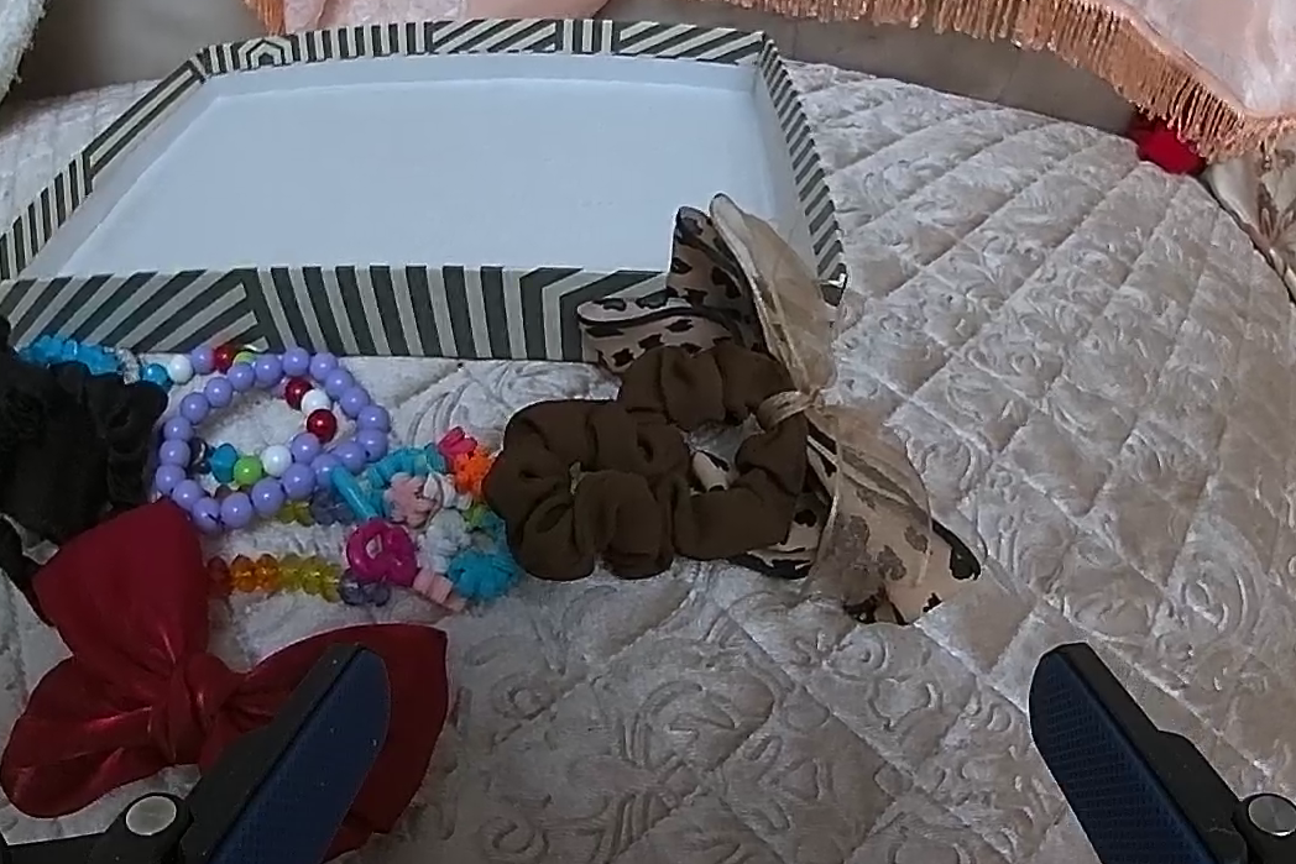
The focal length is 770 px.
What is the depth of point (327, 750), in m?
0.085
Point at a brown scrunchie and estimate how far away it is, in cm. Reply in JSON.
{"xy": [591, 480], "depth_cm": 16.0}
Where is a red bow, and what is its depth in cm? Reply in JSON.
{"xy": [137, 702], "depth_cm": 12.1}
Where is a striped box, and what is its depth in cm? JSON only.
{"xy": [454, 312], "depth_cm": 21.5}
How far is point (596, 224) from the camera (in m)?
0.287
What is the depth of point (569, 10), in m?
0.408
